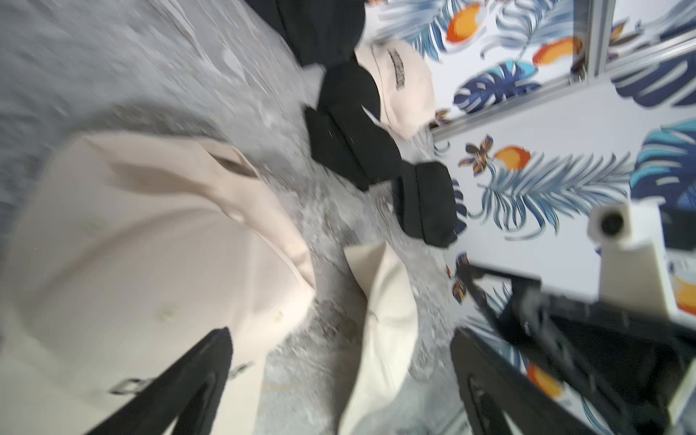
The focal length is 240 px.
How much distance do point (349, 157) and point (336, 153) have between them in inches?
0.80

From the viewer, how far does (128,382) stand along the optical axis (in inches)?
5.10

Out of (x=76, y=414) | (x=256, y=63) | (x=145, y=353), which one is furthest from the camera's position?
(x=256, y=63)

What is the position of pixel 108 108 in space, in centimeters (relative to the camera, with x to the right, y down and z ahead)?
(-18.5, -7.2, 19.2)

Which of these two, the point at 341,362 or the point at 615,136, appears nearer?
the point at 341,362

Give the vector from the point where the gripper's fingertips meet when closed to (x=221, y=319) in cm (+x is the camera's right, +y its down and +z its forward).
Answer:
(-7.1, 1.2, 4.8)

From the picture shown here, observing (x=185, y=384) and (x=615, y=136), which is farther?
(x=615, y=136)

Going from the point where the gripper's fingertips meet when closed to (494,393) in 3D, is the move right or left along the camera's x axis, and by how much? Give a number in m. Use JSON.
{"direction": "right", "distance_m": 0.047}

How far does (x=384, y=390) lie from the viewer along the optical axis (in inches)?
11.99

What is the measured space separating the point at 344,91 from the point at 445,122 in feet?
1.863

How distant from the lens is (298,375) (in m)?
0.277

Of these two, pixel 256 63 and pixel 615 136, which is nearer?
pixel 256 63

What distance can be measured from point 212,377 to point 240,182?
15.0 centimetres

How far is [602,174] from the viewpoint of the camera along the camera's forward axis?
0.576 metres

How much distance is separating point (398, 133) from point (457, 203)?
0.344m

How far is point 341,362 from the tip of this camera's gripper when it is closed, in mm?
276

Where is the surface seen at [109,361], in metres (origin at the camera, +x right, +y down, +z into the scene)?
(-0.117, 0.074, 0.122)

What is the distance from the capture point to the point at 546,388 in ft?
1.810

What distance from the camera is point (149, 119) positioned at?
0.694 ft

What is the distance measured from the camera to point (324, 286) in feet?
1.083

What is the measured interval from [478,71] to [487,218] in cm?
38.0

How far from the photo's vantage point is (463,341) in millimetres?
95

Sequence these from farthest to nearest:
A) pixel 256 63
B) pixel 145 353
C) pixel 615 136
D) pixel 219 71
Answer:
pixel 615 136, pixel 256 63, pixel 219 71, pixel 145 353

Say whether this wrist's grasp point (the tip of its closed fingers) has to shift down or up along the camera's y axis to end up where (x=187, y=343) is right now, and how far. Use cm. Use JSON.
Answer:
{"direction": "down", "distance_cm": 2.0}

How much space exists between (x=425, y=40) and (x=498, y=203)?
461 mm

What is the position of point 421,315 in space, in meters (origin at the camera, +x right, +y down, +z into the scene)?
(0.171, 0.223, 0.527)

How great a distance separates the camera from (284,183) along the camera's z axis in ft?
1.016
